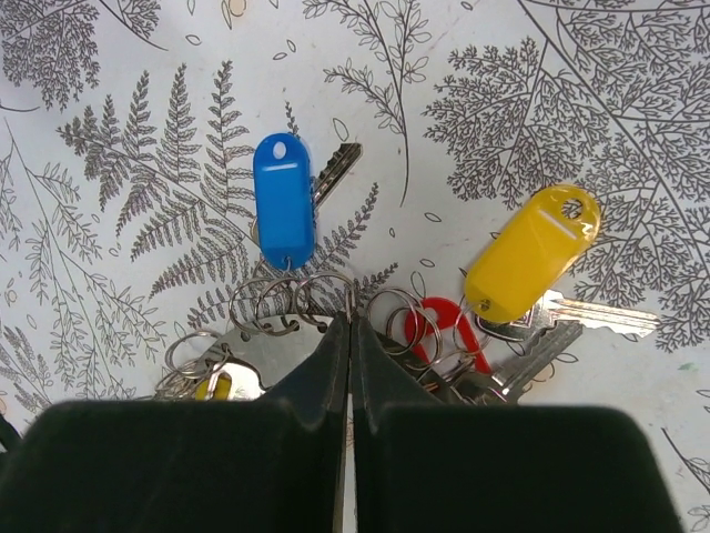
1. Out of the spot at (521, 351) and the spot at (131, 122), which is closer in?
spot at (521, 351)
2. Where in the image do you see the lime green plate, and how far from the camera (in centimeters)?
Not found
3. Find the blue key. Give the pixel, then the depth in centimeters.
(283, 200), 15.3 centimetres
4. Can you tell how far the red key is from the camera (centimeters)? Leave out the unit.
15.0
